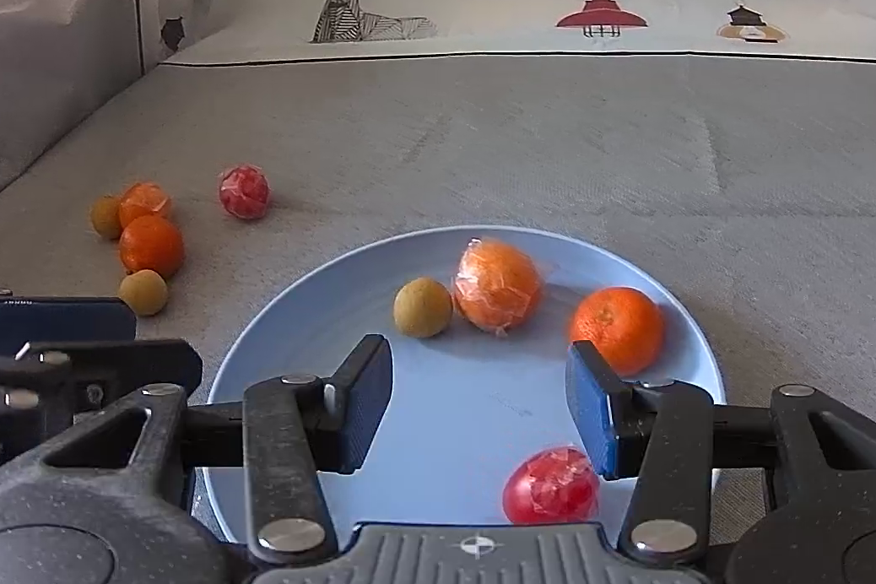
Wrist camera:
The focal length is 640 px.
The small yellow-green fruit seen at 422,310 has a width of 1.0 inches.
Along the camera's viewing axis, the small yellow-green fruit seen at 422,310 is 10.6 inches out.
